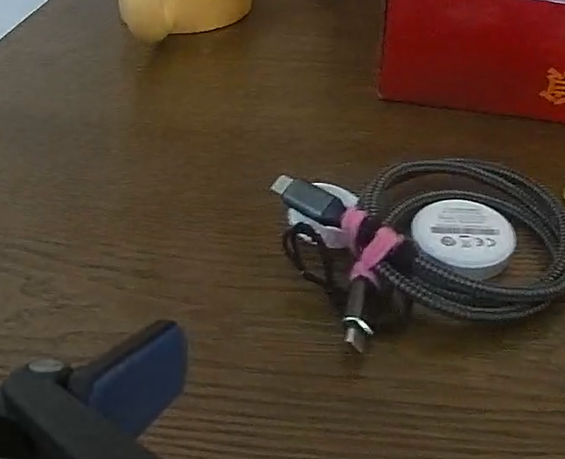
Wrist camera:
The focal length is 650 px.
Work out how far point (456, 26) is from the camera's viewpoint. The z-distance from the camera to point (456, 26) is 30.5 cm.
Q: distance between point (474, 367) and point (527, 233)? Straight-line distance, point (474, 367) to point (527, 233): 7.7 cm.
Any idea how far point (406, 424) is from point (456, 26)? Point (406, 424) and point (456, 26) sit about 20.2 cm from each other.
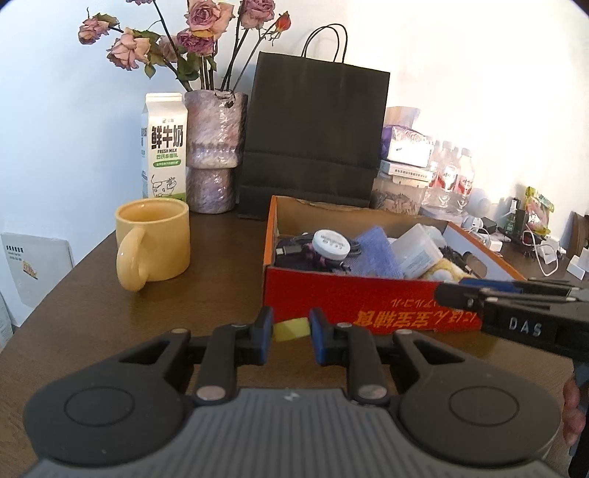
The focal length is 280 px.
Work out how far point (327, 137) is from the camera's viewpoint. The z-distance from the camera to point (327, 137) is 48.1 cm.
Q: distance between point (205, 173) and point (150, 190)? Straight-line distance, point (205, 173) to point (150, 190): 11.3 cm.
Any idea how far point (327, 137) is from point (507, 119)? Point (327, 137) and point (507, 119) sit about 61.2 cm from each other.
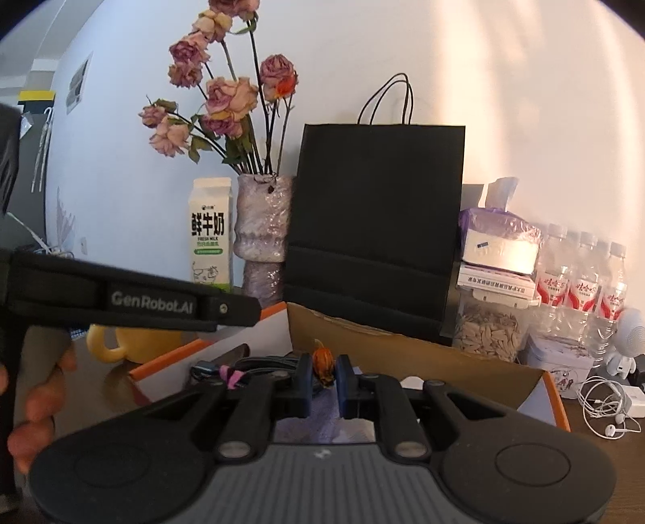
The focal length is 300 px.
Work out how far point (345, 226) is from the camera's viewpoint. The z-distance from the camera to point (345, 226) is 42.8 cm.
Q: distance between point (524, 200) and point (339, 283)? Straight-line distance, point (524, 200) to point (339, 283): 33.5 cm.
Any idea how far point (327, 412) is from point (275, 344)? Point (327, 412) and point (275, 344) sit about 16.2 cm from each other.
